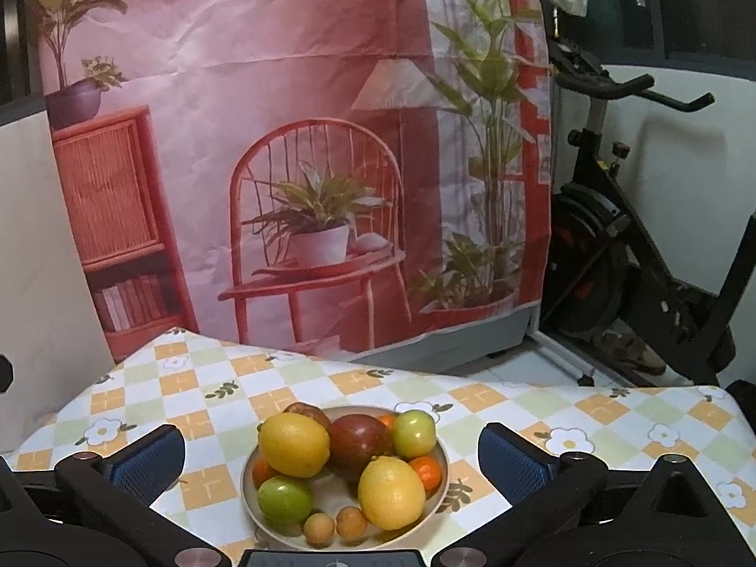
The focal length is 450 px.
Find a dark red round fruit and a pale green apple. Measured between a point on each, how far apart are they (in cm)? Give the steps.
Dark red round fruit: pixel (358, 440), depth: about 38.8 cm
Pale green apple: pixel (414, 431), depth: about 40.6 cm
Difference in the image plane: about 5.3 cm
Depth difference = 40.6 - 38.8 = 1.8 cm
Straight-line distance = sqrt(difference in the image plane^2 + depth difference^2) = sqrt(5.3^2 + 1.8^2) = 5.6 cm
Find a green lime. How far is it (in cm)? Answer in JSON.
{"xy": [285, 498], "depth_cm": 36.0}
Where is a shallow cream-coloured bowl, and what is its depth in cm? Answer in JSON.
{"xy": [437, 494], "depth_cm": 38.0}
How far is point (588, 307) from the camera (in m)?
1.258
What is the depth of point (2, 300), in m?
1.053
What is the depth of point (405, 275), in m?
1.136
